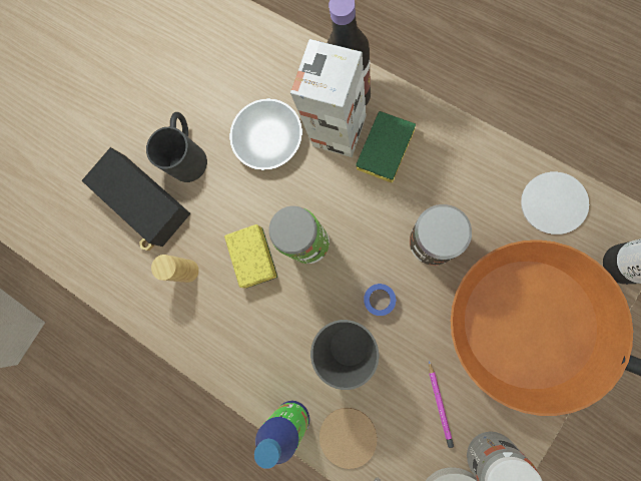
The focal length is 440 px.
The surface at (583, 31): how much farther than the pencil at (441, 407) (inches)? About 38.5 in
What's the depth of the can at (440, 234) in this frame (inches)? About 23.0 in
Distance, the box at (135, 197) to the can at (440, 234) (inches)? About 18.8 in
